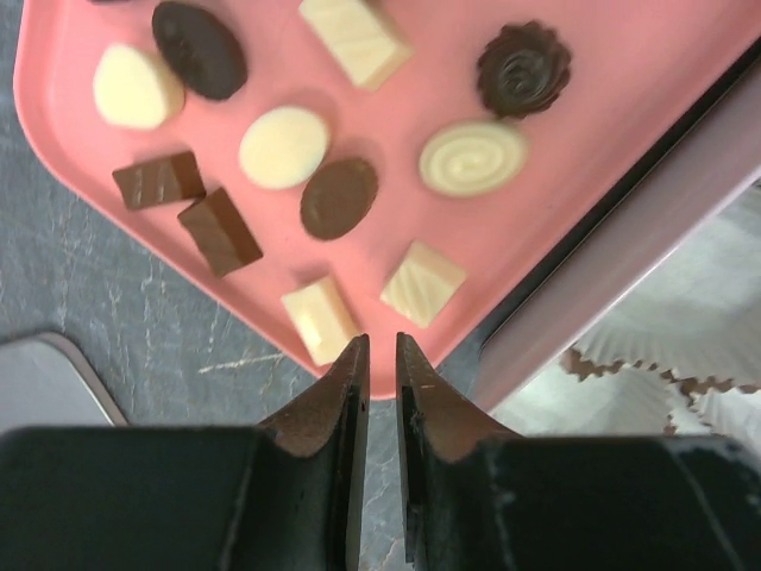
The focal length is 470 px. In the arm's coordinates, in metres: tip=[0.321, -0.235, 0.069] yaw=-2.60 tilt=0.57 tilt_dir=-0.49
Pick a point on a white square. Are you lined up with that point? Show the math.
White square: at (425, 284)
Going straight down, the gripper lands at: (413, 299)
Offset right in the image ~ 0.004 m
Offset up in the image ~ 0.006 m
Image right, in the arm's axes = (cos(yaw), sin(yaw)) = (cos(-2.60), sin(-2.60)) = (-0.857, -0.516)
Image up, in the arm's axes = (-sin(yaw), cos(yaw)) = (0.516, -0.857)
Move = offset right * image right + offset up * image up = 0.004 * (-0.857, -0.516) + 0.006 * (0.516, -0.857) = (0.000, -0.007) m
New position = tip + move = (0.321, -0.235) + (0.000, -0.007) = (0.321, -0.242) m
Distance to move = sqrt(0.000**2 + (-0.007)**2) = 0.007 m
Lined up (within 0.02 m)? 0.007 < 0.02, so yes
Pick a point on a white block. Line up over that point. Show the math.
White block: at (319, 319)
Going straight down, the gripper lands at: (413, 299)
Offset right in the image ~ -0.042 m
Offset up in the image ~ -0.015 m
Image right, in the arm's axes = (cos(yaw), sin(yaw)) = (cos(-2.60), sin(-2.60)) = (-0.857, -0.516)
Image up, in the arm's axes = (-sin(yaw), cos(yaw)) = (0.516, -0.857)
Move = offset right * image right + offset up * image up = -0.042 * (-0.857, -0.516) + (-0.015) * (0.516, -0.857) = (0.028, 0.035) m
New position = tip + move = (0.321, -0.235) + (0.028, 0.035) = (0.349, -0.200) m
Distance to move = sqrt(0.028**2 + 0.035**2) = 0.045 m
Lined up already (within 0.02 m)? 0.045 >= 0.02, so no
